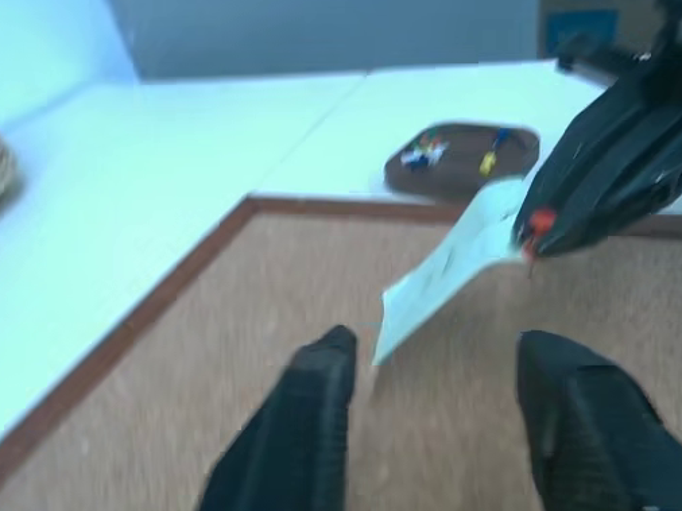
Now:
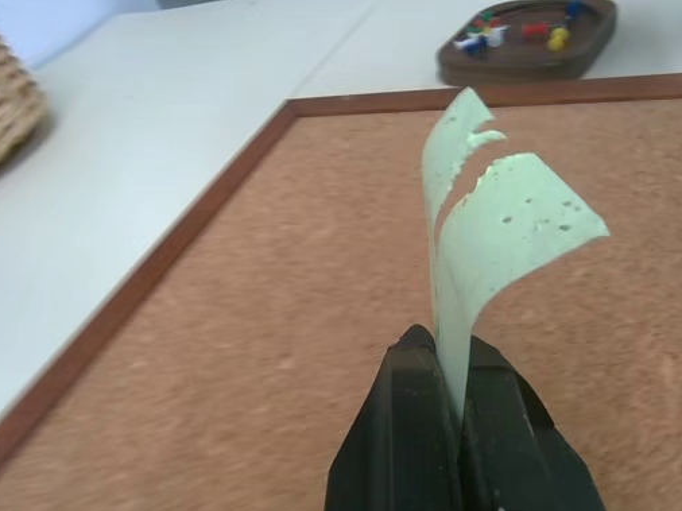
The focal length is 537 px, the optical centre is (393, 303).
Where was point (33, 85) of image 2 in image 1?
[6, 154]
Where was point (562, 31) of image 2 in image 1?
[491, 158]
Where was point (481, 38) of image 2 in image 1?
[423, 157]
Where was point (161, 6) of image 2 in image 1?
[139, 75]
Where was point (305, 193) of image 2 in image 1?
[254, 289]
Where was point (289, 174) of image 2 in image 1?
[241, 269]
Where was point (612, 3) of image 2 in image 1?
[536, 137]
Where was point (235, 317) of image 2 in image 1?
[180, 405]
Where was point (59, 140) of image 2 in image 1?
[26, 207]
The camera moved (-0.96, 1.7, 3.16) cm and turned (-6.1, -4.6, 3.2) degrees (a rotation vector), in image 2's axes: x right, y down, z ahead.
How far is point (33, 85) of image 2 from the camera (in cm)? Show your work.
In image 1: (6, 154)
Lens distortion: too large to triangulate
Depth by eye ≈ 42.3 cm
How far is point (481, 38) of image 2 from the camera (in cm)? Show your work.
In image 1: (423, 157)
Lens distortion: small
With the camera's turn undone = (423, 157) rotated by (6.1, 4.6, -3.2) degrees = (458, 89)
Disparity in y = 89 − 38 = 51 px
Pixels from centre = 89 − 303 = -214 px
Depth = (focal length × move down − pixels from centre × move ahead) ÷ disparity = (537 × 1.7 − (-214) × 3.16) ÷ 51 = (912.9 − (-676.24)) ÷ 51 = 1589.14 ÷ 51 = 31.2 cm
